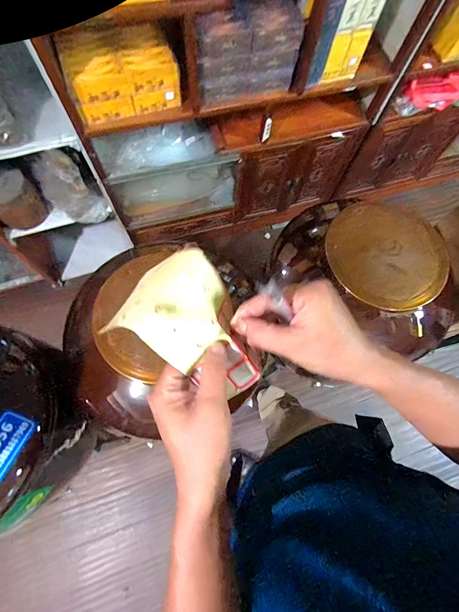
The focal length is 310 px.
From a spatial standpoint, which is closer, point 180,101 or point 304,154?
point 180,101

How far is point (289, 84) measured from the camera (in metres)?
0.885

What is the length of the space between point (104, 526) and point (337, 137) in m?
1.720

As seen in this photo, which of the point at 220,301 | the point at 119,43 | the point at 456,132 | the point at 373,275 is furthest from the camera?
the point at 456,132

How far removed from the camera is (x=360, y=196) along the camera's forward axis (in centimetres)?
153.1

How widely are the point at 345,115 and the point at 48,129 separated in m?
1.015

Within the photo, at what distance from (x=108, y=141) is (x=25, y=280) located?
0.820 m

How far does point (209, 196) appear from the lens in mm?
1270

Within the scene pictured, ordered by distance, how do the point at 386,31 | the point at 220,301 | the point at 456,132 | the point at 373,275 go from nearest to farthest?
the point at 220,301 < the point at 373,275 < the point at 386,31 < the point at 456,132

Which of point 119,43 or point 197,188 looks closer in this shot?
point 119,43

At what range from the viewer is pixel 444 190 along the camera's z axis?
1.741 metres

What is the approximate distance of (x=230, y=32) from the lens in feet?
2.408

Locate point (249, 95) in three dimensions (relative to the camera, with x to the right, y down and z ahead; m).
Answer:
(0.059, -0.619, 0.910)

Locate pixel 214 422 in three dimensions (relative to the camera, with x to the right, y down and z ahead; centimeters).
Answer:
(-1.2, 9.6, 25.4)

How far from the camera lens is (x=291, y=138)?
112.2cm

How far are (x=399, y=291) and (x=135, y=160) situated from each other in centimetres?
89.8

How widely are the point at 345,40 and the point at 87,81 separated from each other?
67.8 centimetres

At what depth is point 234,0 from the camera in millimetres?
678

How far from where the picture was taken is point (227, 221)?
1.474 meters

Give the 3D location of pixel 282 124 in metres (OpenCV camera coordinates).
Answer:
(0.186, -0.633, 1.076)

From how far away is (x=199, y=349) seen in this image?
0.893 ft

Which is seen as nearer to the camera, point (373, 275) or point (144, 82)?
point (373, 275)

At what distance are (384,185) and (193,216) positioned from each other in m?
0.946
